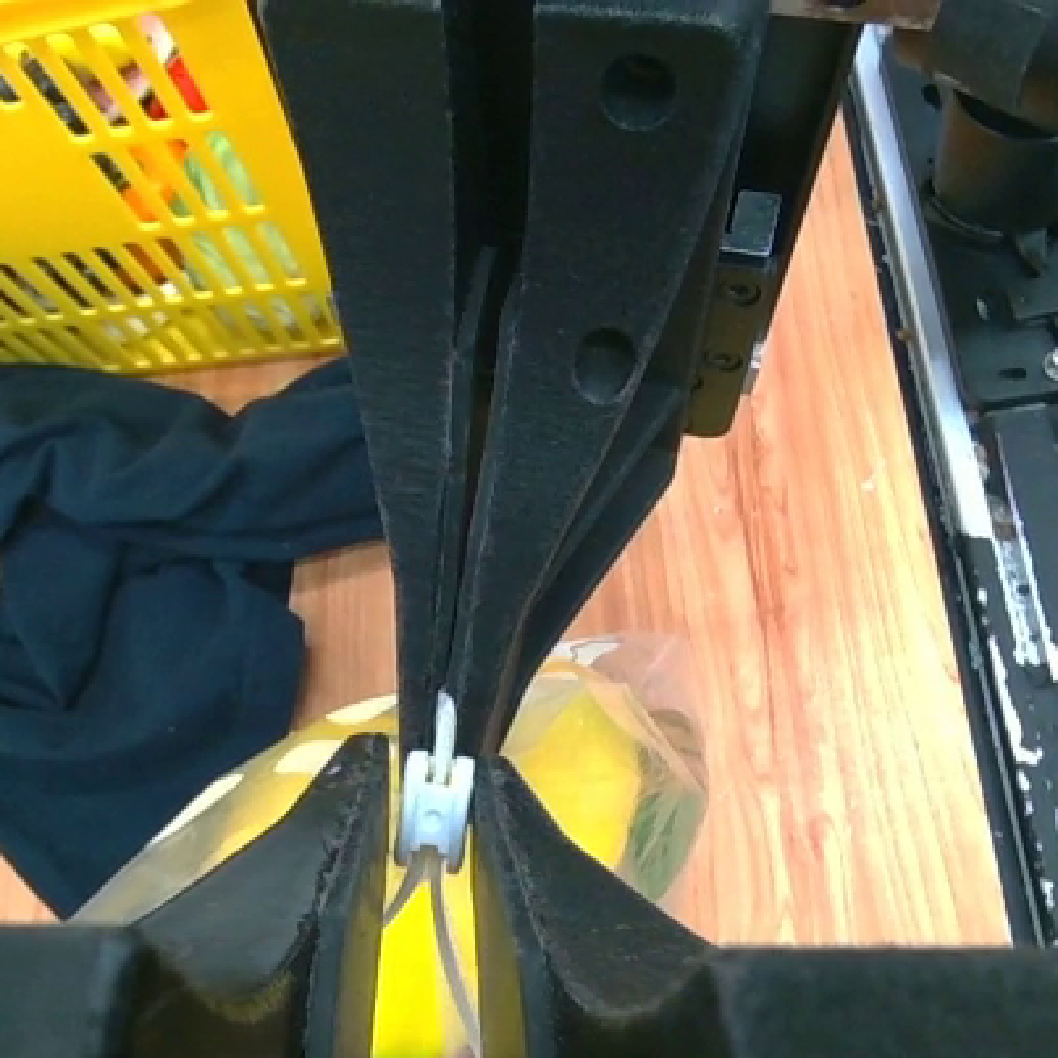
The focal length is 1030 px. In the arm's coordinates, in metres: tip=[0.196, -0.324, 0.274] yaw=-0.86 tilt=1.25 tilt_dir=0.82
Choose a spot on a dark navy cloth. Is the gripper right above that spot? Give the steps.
Dark navy cloth: at (132, 668)
Going straight down, the gripper lands at: (425, 766)
Error right in the picture ≈ -0.206 m
Error up in the picture ≈ 0.103 m
Picture right, in the arm's axes = (cos(yaw), sin(yaw)) = (cos(-0.86), sin(-0.86)) = (0.652, -0.758)
Picture up, in the arm's axes = (-sin(yaw), cos(yaw)) = (0.758, 0.652)
Move = error right × picture right + error up × picture up = -0.206 × (0.652, -0.758) + 0.103 × (0.758, 0.652) = (-0.056, 0.223) m
Target = tip + move = (0.196, -0.324) + (-0.056, 0.223) = (0.140, -0.101) m
Length of the move = √((-0.056)² + 0.223²) = 0.230 m
Lined up (within 0.02 m)? 0.230 ≥ 0.02, so no
